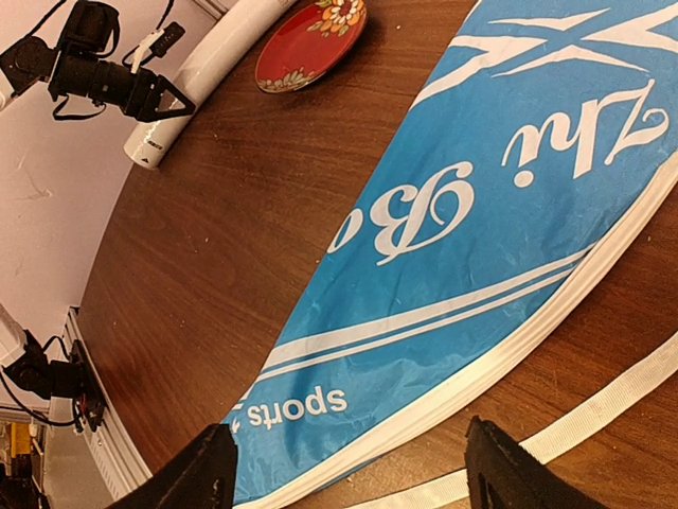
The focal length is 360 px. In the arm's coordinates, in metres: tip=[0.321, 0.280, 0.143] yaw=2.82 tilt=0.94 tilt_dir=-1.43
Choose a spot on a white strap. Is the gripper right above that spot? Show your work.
White strap: pixel (641, 379)
Spot straight below the gripper: (459, 413)
Offset right in the image: about 0.109 m
Offset up in the image: about 0.003 m
Image right, in the arm's axes = (cos(yaw), sin(yaw)) = (cos(2.82), sin(2.82)) = (-0.949, 0.316)
Image up, in the arm's axes = (-sin(yaw), cos(yaw)) = (-0.316, -0.949)
Move = offset right * image right + offset up * image up = 0.109 * (-0.949, 0.316) + 0.003 * (-0.316, -0.949) = (-0.104, 0.032) m
Goal = tip + move = (0.321, 0.280) + (-0.104, 0.032) = (0.217, 0.312) m
Length of the move = sqrt((-0.104)^2 + 0.032^2) = 0.109 m
Lined up (within 0.02 m)? 0.109 >= 0.02, so no
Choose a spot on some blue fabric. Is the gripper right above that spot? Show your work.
Blue fabric: pixel (464, 211)
Spot straight below the gripper: (459, 413)
Offset right in the image: about 0.021 m
Offset up in the image: about 0.115 m
Image right, in the arm's axes = (cos(yaw), sin(yaw)) = (cos(2.82), sin(2.82)) = (-0.949, 0.316)
Image up, in the arm's axes = (-sin(yaw), cos(yaw)) = (-0.316, -0.949)
Move = offset right * image right + offset up * image up = 0.021 * (-0.949, 0.316) + 0.115 * (-0.316, -0.949) = (-0.056, -0.102) m
Goal = tip + move = (0.321, 0.280) + (-0.056, -0.102) = (0.265, 0.178) m
Length of the move = sqrt((-0.056)^2 + (-0.102)^2) = 0.116 m
Lined up (within 0.02 m)? 0.116 >= 0.02, so no
